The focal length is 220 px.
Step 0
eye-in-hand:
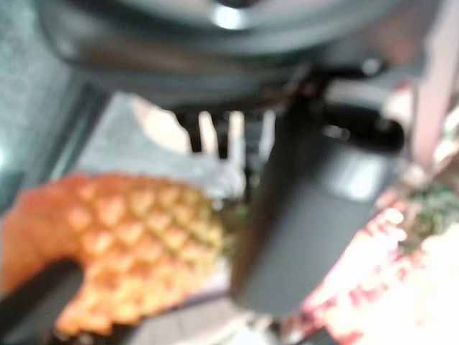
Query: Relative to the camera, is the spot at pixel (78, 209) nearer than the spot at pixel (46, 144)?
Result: yep
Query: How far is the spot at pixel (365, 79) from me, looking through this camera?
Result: 4.8 centimeters
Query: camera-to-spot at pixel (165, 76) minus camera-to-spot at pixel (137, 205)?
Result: -7.0 centimeters
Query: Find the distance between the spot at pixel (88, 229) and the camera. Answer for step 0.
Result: 11.5 centimeters
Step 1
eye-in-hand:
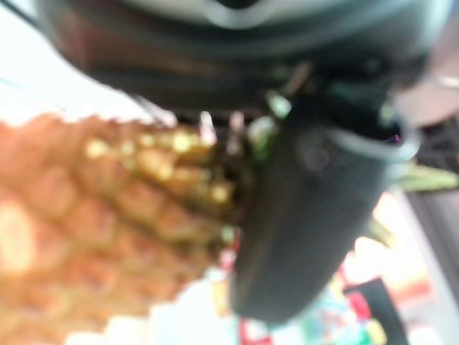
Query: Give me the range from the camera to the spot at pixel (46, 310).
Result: 8.4 centimeters
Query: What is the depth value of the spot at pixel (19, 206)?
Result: 8.4 centimeters
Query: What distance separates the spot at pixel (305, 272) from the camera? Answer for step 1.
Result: 6.4 centimeters
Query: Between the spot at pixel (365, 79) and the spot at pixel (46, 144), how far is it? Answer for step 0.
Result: 30.6 centimeters
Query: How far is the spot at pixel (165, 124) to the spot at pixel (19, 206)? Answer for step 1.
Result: 6.4 centimeters
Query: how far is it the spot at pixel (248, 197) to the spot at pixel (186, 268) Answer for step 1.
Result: 4.6 centimeters
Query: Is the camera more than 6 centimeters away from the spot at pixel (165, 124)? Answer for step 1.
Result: yep
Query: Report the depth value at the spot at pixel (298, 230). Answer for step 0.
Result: 6.4 centimeters
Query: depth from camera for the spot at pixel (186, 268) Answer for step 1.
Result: 9.9 centimeters
